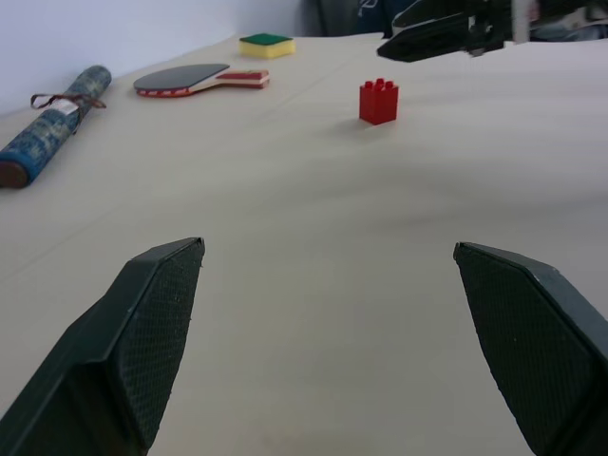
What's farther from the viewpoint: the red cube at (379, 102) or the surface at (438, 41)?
the red cube at (379, 102)
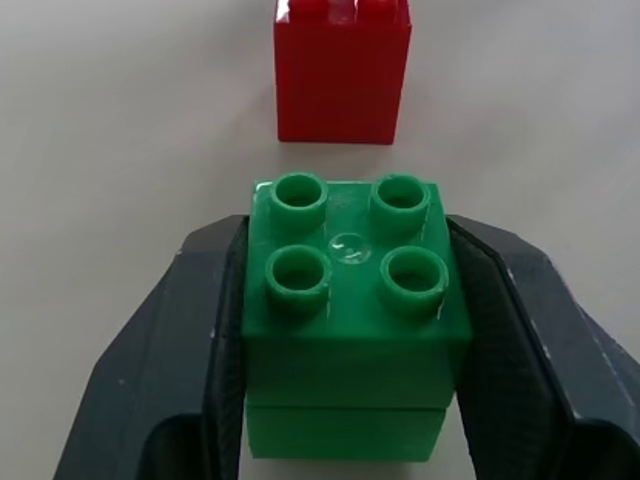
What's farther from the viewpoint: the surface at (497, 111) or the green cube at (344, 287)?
the surface at (497, 111)
